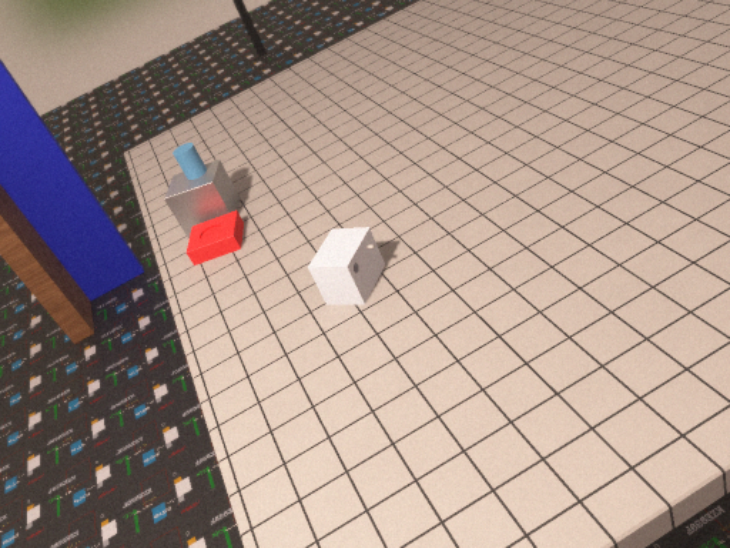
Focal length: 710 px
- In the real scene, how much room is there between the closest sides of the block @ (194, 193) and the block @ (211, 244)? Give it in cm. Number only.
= 1.1
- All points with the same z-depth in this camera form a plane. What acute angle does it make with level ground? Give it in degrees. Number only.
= 55
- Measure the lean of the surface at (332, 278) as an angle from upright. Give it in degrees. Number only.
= 0
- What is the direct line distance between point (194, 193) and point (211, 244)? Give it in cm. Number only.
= 9.1
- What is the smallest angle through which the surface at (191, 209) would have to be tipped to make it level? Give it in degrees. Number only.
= 90
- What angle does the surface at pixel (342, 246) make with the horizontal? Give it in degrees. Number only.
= 0
